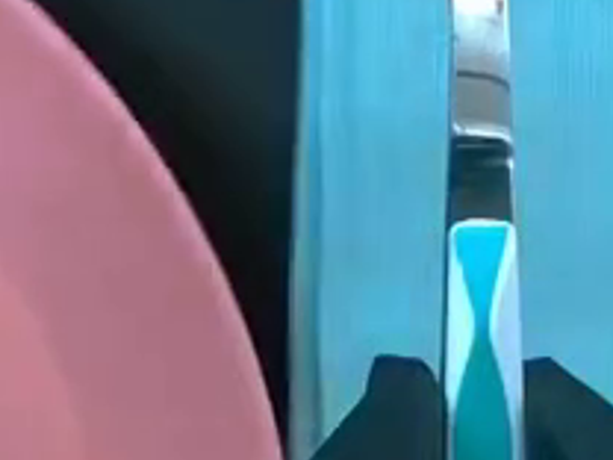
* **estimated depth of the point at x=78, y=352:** 17 centimeters
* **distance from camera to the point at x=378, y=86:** 15 centimeters
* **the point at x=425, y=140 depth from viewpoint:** 15 centimeters
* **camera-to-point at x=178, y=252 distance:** 16 centimeters
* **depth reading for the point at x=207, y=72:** 17 centimeters
